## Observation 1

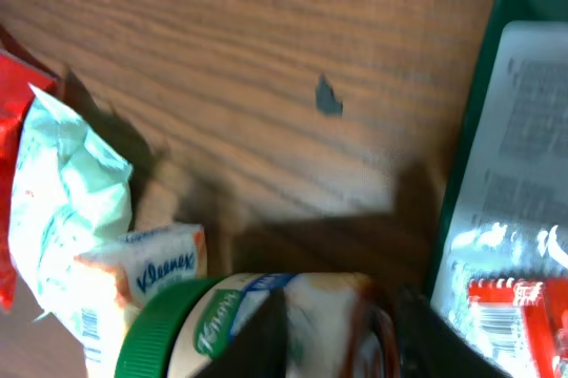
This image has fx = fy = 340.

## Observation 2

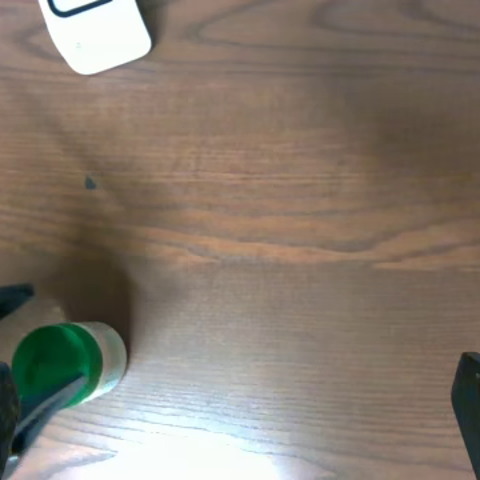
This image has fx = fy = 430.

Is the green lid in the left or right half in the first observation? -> Left
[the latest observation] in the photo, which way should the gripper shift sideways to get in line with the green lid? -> Left
